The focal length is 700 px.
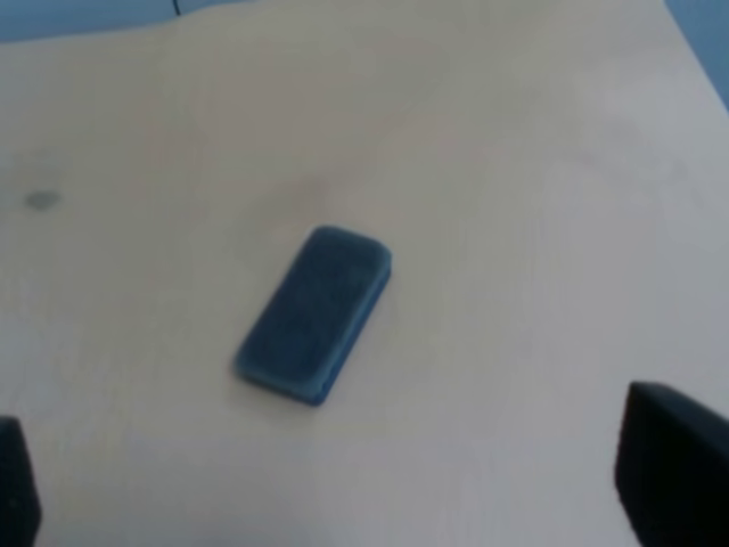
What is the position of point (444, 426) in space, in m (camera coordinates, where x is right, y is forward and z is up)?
(0.041, 0.390, -0.077)

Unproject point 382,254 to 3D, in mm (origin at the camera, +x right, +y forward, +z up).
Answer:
(7, 433, 21)

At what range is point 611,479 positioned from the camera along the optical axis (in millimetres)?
370

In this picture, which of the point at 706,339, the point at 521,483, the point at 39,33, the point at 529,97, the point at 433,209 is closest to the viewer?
the point at 521,483

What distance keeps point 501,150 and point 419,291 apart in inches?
5.38

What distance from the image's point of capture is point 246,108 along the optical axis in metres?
0.54

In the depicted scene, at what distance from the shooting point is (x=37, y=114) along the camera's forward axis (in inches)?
21.63

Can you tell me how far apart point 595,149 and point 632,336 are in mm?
155

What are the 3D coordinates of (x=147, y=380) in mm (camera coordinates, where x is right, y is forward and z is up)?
(-132, 415, -54)

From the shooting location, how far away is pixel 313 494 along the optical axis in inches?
14.65

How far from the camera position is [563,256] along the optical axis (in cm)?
45.2

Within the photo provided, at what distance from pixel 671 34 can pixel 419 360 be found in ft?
1.20

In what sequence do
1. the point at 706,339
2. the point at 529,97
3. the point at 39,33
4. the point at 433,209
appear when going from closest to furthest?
the point at 706,339, the point at 433,209, the point at 529,97, the point at 39,33

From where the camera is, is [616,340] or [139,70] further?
[139,70]

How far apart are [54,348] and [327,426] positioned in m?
0.18

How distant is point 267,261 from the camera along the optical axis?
0.46 m

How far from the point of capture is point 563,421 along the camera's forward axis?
39.0 centimetres

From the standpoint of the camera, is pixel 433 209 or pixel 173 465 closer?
pixel 173 465

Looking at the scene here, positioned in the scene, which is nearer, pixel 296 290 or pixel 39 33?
pixel 296 290

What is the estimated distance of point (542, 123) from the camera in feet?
1.71

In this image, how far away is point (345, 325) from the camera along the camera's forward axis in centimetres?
40.5

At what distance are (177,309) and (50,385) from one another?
0.275 ft

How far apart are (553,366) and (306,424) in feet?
0.48
